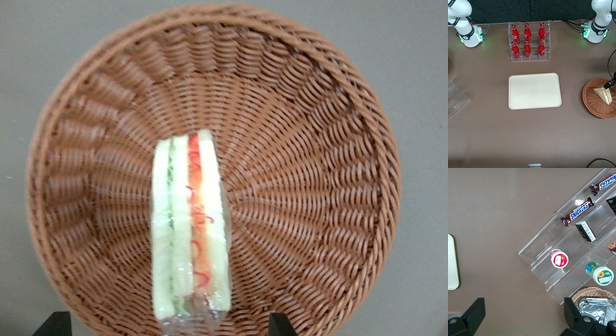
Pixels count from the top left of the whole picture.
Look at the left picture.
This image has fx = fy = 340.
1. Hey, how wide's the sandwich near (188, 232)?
2.0 in
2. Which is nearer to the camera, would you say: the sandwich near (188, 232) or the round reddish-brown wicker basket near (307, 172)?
the sandwich
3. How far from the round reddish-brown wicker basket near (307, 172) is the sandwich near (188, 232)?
5.3 in
